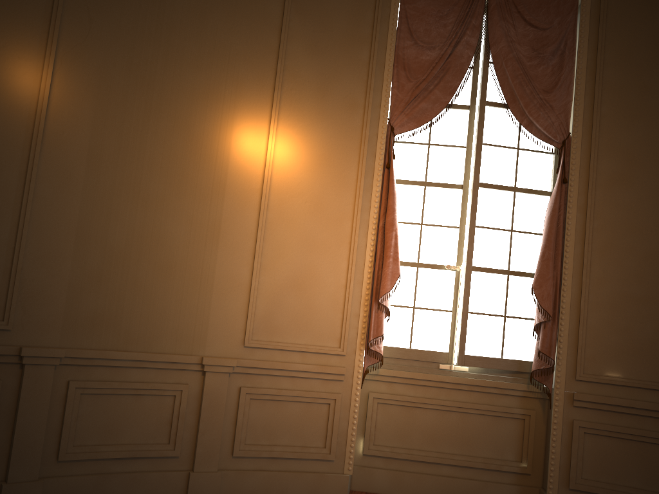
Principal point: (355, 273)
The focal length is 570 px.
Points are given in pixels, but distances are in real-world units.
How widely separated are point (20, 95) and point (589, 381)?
383cm

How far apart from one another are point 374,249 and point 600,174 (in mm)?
1640

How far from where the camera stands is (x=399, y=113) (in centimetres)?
412

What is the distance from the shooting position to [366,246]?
4.03 m

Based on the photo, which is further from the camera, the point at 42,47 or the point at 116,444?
the point at 116,444

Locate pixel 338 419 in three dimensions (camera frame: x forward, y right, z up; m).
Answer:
(3.88, -0.12, -1.00)

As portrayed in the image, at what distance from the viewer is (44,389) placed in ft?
10.2

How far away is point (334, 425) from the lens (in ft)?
12.7

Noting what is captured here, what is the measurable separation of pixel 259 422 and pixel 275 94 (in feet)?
7.28

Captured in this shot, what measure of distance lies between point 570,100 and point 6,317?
3834mm

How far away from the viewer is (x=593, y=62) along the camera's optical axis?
13.3 ft

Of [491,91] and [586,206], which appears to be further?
[491,91]

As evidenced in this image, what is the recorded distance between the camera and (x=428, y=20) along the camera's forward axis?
418 cm

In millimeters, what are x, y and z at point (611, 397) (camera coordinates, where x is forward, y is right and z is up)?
(3706, 1661, -809)

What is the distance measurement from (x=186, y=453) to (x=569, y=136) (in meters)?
3.36

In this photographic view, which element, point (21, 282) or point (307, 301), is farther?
point (307, 301)

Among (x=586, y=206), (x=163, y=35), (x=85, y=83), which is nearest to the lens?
(x=85, y=83)

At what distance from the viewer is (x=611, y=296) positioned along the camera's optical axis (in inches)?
150

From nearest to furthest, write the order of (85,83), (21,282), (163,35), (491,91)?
(21,282), (85,83), (163,35), (491,91)

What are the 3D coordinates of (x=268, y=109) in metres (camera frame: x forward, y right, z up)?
(3.90, -0.60, 1.12)

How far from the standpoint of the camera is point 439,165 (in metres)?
4.34

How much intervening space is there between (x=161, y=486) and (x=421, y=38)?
3512 millimetres

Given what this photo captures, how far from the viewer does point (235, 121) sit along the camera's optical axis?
3803 mm
